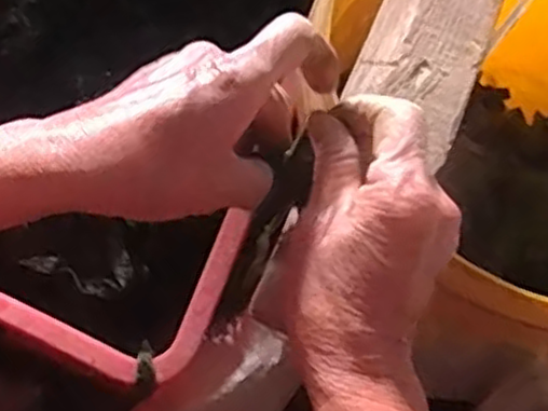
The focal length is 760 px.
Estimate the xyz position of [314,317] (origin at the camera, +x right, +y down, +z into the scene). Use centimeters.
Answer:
(1.5, 4.5, 33.0)

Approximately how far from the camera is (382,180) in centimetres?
32.7

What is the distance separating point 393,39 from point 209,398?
0.841 feet

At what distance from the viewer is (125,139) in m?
0.30

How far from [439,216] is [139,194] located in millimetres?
122

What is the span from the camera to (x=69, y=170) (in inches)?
11.60

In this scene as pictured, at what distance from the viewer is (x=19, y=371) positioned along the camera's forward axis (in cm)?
74.5

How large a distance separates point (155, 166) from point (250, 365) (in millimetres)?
249

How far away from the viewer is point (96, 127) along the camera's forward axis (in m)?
0.31

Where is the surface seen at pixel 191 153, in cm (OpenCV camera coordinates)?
(-3.5, -2.2, 31.7)

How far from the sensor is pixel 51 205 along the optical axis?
11.94 inches

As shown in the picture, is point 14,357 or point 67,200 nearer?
point 67,200

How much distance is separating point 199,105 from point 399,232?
9.5 centimetres

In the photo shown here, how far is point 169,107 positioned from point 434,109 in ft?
0.58

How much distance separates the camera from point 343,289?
325 millimetres

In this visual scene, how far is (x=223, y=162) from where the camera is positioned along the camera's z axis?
0.33 m

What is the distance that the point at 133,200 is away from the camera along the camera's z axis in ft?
1.03

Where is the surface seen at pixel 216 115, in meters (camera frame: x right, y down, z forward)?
(-0.024, -0.037, 0.315)

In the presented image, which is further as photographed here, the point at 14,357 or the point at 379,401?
the point at 14,357

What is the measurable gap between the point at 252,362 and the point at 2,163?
0.28m
